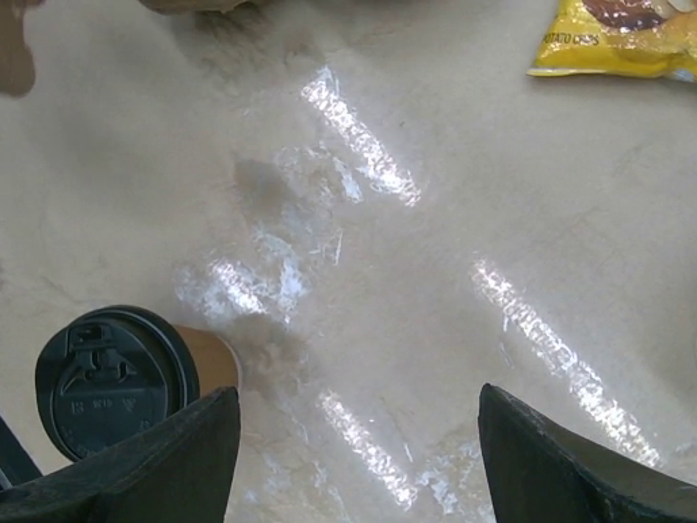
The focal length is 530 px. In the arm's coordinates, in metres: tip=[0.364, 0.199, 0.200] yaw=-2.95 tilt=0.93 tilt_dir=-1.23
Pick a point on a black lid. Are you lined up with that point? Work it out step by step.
Black lid: at (115, 371)
Where the gripper would land if lowered straight down: (421, 373)
Gap right in the picture ≈ -0.142 m
Gap up in the picture ≈ 0.003 m
Picture right, in the arm's axes = (cos(yaw), sin(yaw)) = (cos(-2.95), sin(-2.95)) = (-0.982, -0.190)
Picture up, in the arm's axes = (-sin(yaw), cos(yaw)) = (0.190, -0.982)
Move = gap right · picture right + gap up · picture up = -0.142 · (-0.982, -0.190) + 0.003 · (0.190, -0.982) = (0.140, 0.024) m
Goal = tip + move = (0.364, 0.199) + (0.140, 0.024) = (0.504, 0.223) m
Distance to move = √(0.140² + 0.024²) = 0.142 m
Lined up (within 0.02 m)? 0.142 ≥ 0.02, so no
